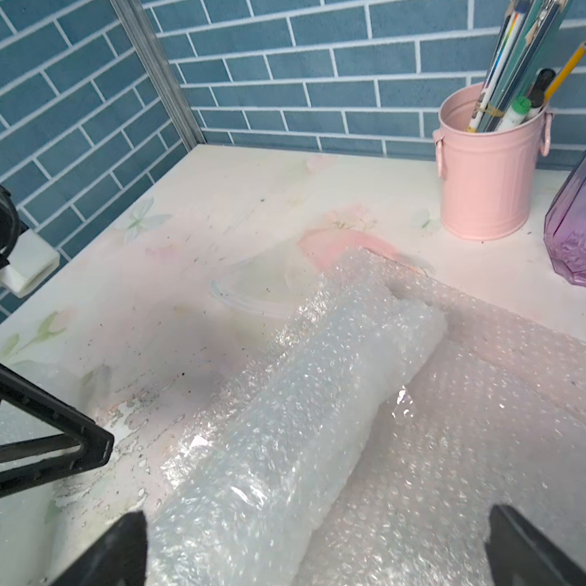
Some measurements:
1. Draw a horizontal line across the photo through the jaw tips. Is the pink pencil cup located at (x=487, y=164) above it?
Yep.
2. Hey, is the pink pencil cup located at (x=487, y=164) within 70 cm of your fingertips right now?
yep
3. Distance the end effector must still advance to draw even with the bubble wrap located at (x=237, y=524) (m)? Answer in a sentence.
In the gripper's forward direction, the gap from the tips to the bubble wrap located at (x=237, y=524) measures 0.080 m.
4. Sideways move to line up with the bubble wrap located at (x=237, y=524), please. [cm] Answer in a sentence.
With respect to the gripper tips, the lateral displacement of the bubble wrap located at (x=237, y=524) is 4.1 cm to the left.
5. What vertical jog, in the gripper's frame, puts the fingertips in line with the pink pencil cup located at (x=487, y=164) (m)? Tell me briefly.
You'd move 0.043 m up.
